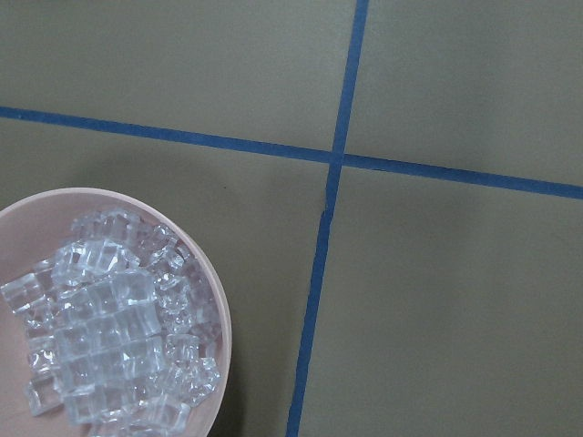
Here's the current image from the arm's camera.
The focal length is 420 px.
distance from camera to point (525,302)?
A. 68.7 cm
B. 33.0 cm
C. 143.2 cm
B
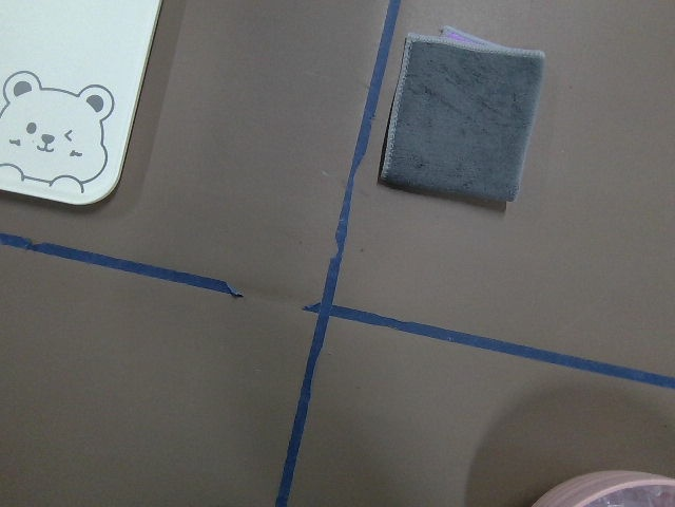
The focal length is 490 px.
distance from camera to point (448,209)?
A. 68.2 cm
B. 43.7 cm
B
